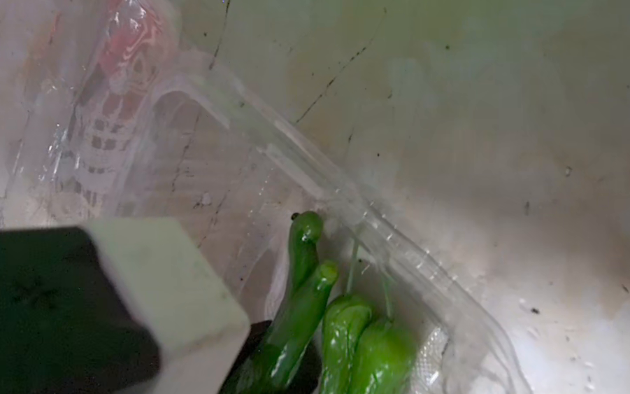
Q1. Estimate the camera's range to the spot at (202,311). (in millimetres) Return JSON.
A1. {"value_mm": 85}

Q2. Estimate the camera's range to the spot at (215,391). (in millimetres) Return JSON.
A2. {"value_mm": 94}

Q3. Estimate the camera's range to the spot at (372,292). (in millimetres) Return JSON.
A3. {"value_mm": 174}

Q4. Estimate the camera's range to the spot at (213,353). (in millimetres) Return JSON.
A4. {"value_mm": 84}

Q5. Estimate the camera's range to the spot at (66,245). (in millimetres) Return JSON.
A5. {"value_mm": 80}

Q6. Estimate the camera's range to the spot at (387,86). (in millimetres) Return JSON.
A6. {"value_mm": 165}

